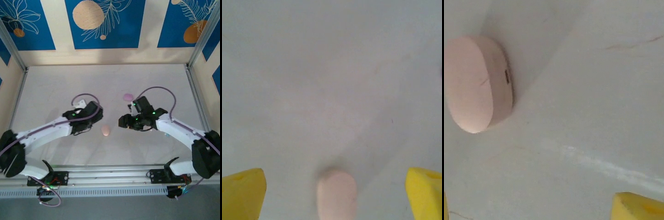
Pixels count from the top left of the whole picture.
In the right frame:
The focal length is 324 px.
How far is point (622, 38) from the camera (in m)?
0.159
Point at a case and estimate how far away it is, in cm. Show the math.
Position in the image: (476, 83)
Opposite edges: (467, 35), (488, 126)
Apparent span = √((488 - 467)² + (126 - 35)²) = 93 px
Physical span ≈ 5.6 cm
Depth = focal length × physical span / apparent span = 324 × 5.6 / 93 = 19.5 cm
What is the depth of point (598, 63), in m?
0.168
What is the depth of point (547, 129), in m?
0.194
